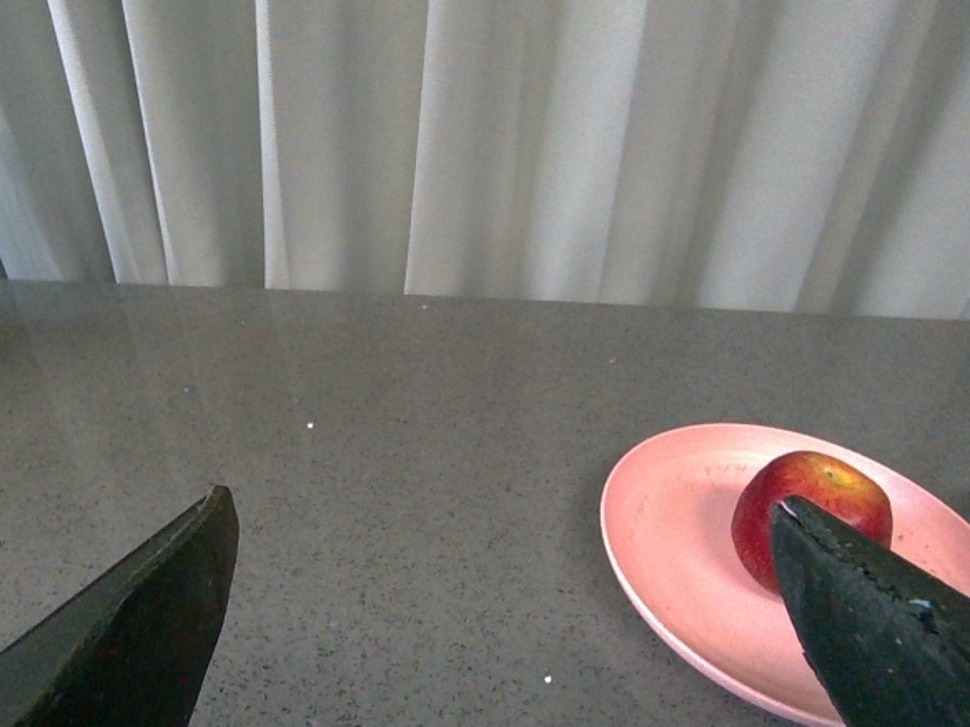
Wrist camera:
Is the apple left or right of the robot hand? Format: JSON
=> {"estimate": "right"}
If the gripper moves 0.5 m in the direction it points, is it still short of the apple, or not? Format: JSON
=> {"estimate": false}
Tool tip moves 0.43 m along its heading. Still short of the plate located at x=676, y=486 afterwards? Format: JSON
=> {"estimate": false}
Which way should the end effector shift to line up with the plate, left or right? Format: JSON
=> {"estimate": "right"}
